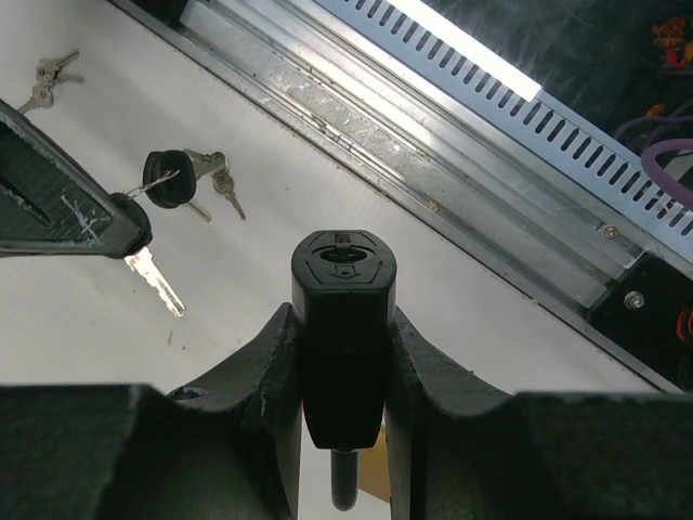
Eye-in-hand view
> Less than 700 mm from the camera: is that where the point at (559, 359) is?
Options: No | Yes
Yes
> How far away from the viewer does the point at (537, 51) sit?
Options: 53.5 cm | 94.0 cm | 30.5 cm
30.5 cm
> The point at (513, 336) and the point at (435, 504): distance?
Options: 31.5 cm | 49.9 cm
31.5 cm
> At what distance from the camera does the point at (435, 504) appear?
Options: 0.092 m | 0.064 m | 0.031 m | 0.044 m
0.064 m
